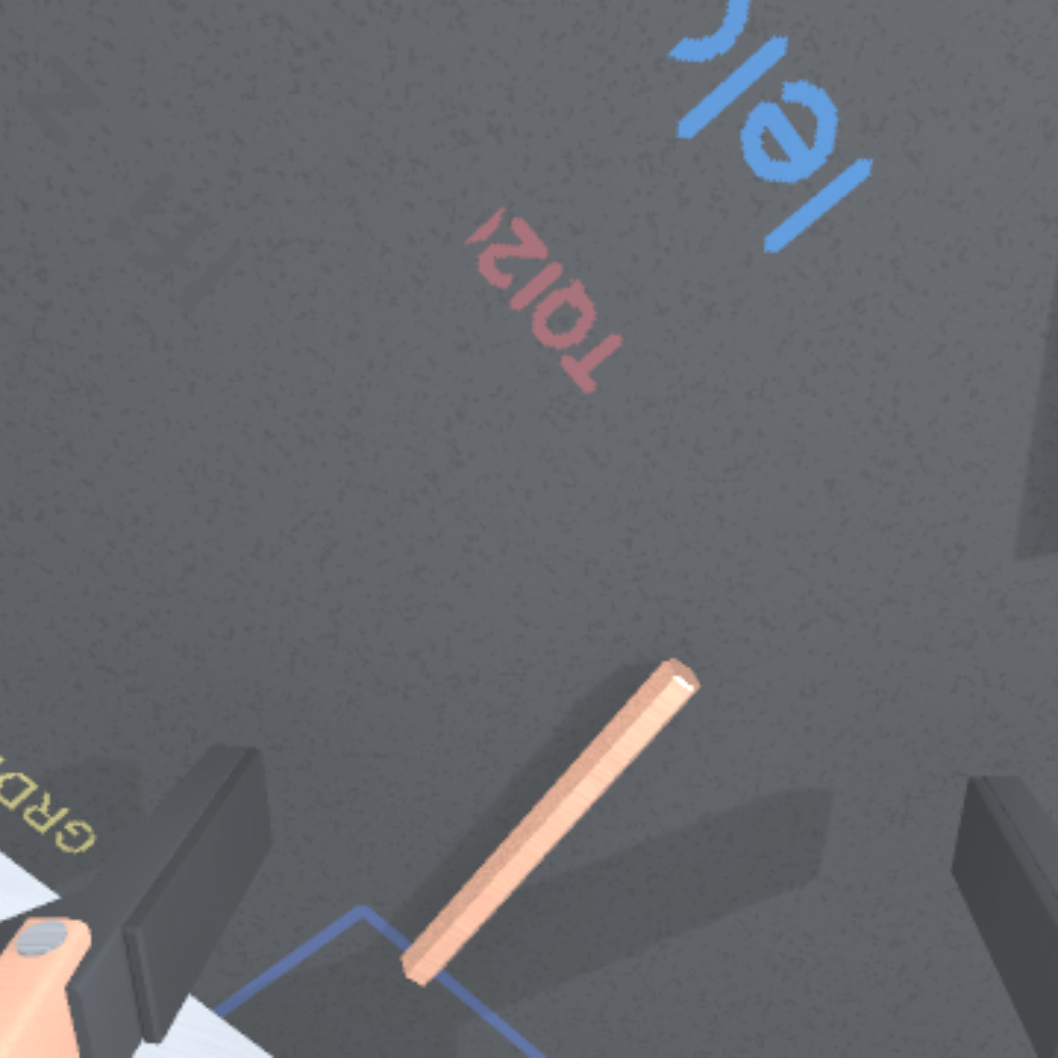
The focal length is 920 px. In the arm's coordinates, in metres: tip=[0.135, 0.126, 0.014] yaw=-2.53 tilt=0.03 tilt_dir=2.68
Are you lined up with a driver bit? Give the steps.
Driver bit: at (551, 818)
Spot straight below the gripper: (612, 780)
Gap right in the image ≈ -0.010 m
Gap up in the image ≈ -0.007 m
Image right, in the arm's axes = (cos(yaw), sin(yaw)) = (cos(-2.53), sin(-2.53)) = (-0.819, -0.574)
Image up, in the arm's axes = (-sin(yaw), cos(yaw)) = (0.574, -0.819)
Move = gap right * image right + gap up * image up = -0.010 * (-0.819, -0.574) + (-0.007) * (0.574, -0.819) = (0.004, 0.011) m
Target = tip + move = (0.135, 0.126) + (0.004, 0.011) = (0.139, 0.137) m
Distance to move = sqrt(0.004^2 + 0.011^2) = 0.012 m
Lined up (within 0.02 m)? 0.012 < 0.02, so yes
